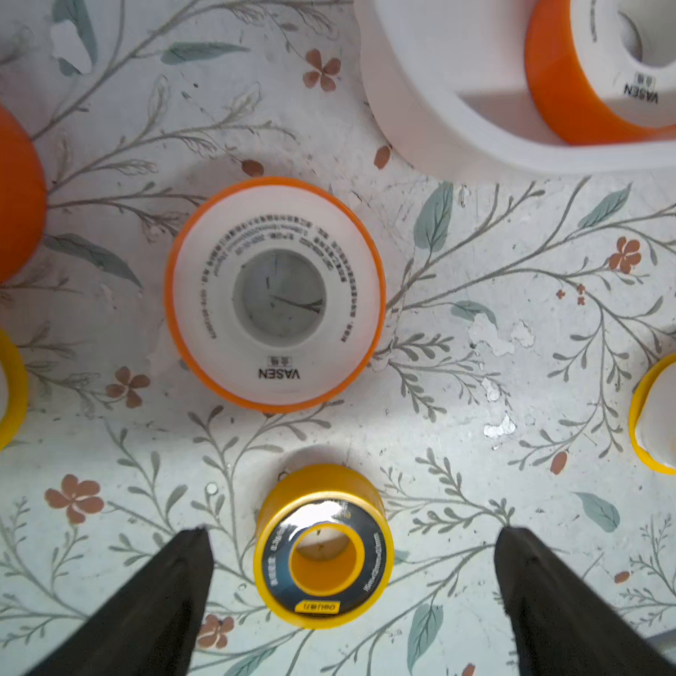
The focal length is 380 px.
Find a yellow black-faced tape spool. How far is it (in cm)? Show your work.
Location: (320, 592)
Edges: (256, 546), (393, 546)
Span in the image = 393 - 256 = 137 px
True span ≈ 5.2 cm
Distance = focal length × true span / span in the image = 380 × 5.2 / 137 = 14.4 cm
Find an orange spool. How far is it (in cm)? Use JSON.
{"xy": [624, 78], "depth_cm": 13.1}
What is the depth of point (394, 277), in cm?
15.5
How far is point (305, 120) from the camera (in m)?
0.14
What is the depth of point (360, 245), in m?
0.13
